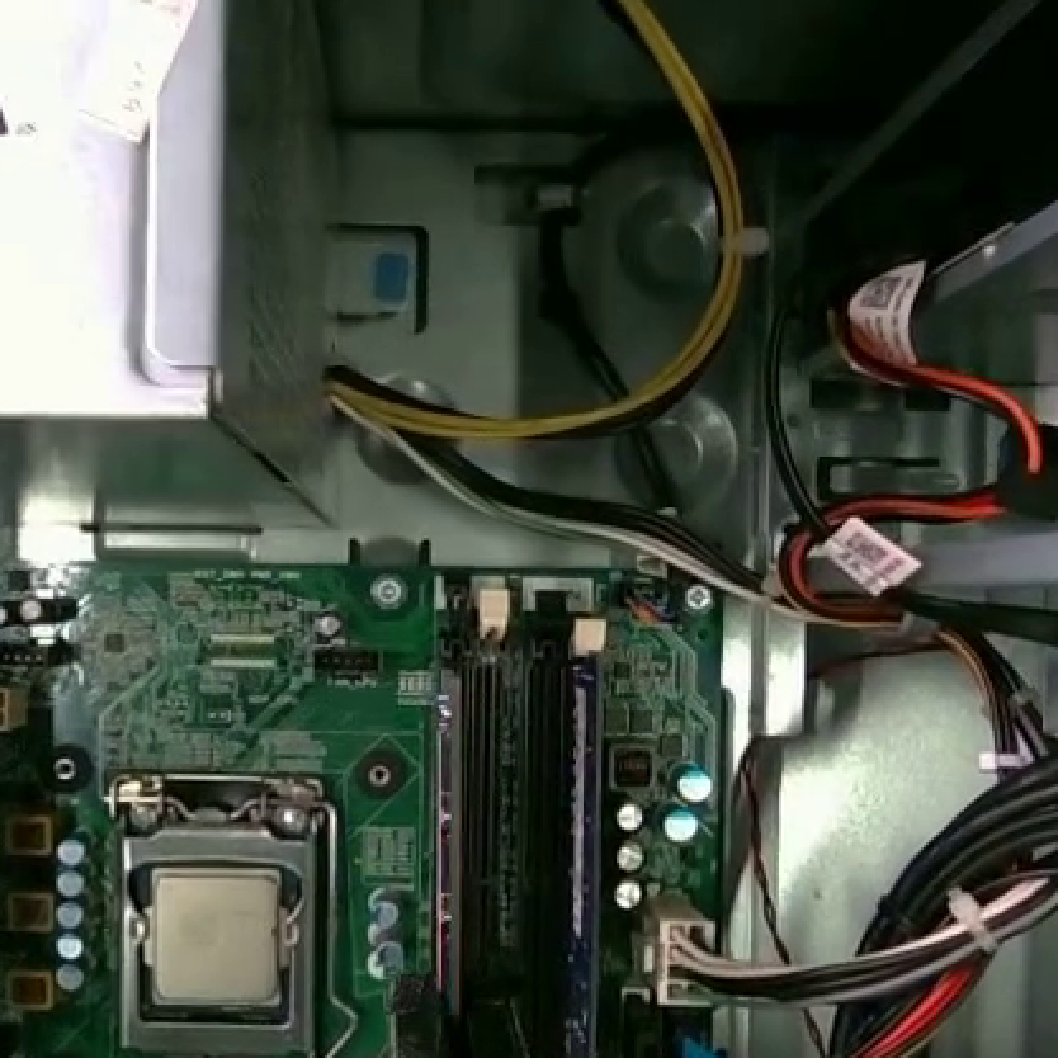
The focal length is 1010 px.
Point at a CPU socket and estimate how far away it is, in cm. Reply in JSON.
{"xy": [216, 848], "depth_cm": 23.3}
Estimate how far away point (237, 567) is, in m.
0.24
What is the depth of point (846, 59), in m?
0.20
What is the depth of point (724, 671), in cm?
24.4
